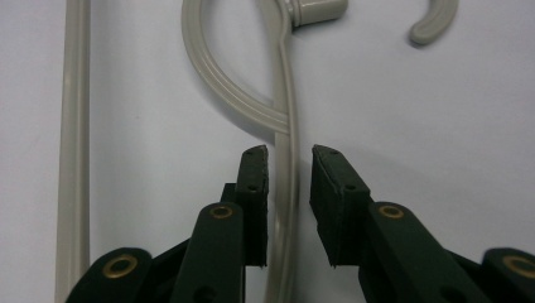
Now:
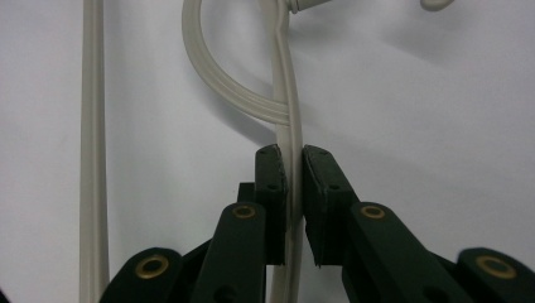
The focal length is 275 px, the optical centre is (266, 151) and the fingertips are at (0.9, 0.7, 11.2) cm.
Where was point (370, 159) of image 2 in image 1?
[377, 161]
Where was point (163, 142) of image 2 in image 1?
[151, 142]
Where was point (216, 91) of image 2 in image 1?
[215, 93]
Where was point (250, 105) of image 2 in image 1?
[251, 111]
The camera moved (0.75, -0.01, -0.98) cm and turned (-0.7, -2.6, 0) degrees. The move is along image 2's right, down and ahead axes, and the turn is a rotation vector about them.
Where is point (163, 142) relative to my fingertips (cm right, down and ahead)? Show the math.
Match in image 1: (151, 142)
Lens distortion: small
With the camera's turn undone = (151, 142) rotated by (0.7, 2.6, 0) degrees = (165, 139)
Disparity in y = 139 - 142 = -3 px, too small to triangulate
Depth by eye: about 14.1 cm
Right of the camera = (x - centre x) * depth / focal length = (163 - 266) * 14.1 / 275 = -5.3 cm
Down from the camera = (y - centre y) * depth / focal length = (142 - 151) * 14.1 / 275 = -0.5 cm
Offset = (right, down, depth) - fingertips = (-5.3, -0.5, 14.1) - (0.9, 0.7, 11.2) = (-6.2, -1.2, 2.9) cm
Is that point where the fingertips would close? no
